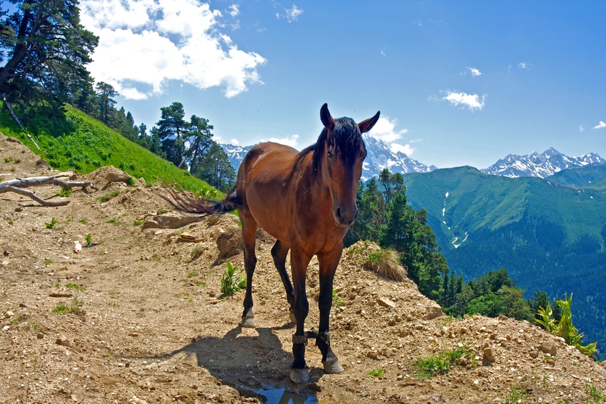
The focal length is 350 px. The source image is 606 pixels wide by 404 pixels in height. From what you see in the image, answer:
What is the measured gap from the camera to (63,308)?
196 inches

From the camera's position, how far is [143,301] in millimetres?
6793

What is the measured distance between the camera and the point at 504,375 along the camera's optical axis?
3893 mm

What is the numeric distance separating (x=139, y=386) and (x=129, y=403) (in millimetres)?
399

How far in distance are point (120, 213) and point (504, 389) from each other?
13888 mm

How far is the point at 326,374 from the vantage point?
4.45 metres

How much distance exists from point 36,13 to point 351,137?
32.1m

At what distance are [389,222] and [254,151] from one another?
30654 millimetres

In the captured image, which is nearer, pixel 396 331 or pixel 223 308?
pixel 396 331

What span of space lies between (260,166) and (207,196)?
345 inches

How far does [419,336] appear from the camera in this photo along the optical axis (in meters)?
4.98

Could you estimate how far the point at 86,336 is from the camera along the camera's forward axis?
4.33 metres

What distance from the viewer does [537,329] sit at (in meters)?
4.64

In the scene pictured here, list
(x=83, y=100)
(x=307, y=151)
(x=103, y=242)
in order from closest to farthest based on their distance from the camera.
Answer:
(x=307, y=151)
(x=103, y=242)
(x=83, y=100)

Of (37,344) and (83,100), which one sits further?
(83,100)

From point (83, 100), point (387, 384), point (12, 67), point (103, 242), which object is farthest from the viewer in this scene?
point (83, 100)

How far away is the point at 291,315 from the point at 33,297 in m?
4.10

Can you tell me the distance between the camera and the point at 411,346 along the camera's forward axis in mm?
4828

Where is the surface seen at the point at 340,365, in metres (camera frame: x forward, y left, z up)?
(4.55, -0.49, -2.13)

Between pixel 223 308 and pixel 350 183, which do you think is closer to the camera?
pixel 350 183

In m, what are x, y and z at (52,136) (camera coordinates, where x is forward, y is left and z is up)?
(24.19, 17.28, 4.51)

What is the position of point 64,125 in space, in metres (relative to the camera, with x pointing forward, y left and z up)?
(26.06, 17.78, 5.71)

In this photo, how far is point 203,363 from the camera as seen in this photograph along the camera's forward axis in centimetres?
444
